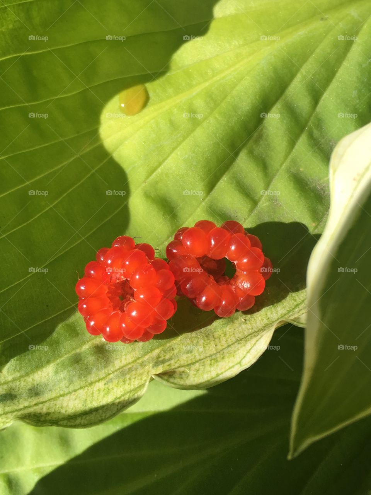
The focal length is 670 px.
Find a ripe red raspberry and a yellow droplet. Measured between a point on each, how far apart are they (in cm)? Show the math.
Ripe red raspberry: pixel (126, 293), depth: about 11.1 cm
Yellow droplet: pixel (133, 99), depth: about 11.5 cm
Difference across the image: about 3.3 cm
Depth difference = 11.5 - 11.1 = 0.4 cm
Straight-line distance = sqrt(difference across the image^2 + depth difference^2) = sqrt(3.3^2 + 0.4^2) = 3.3 cm
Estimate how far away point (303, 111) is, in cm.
11.2
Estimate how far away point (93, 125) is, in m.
0.114
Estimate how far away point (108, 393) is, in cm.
10.5
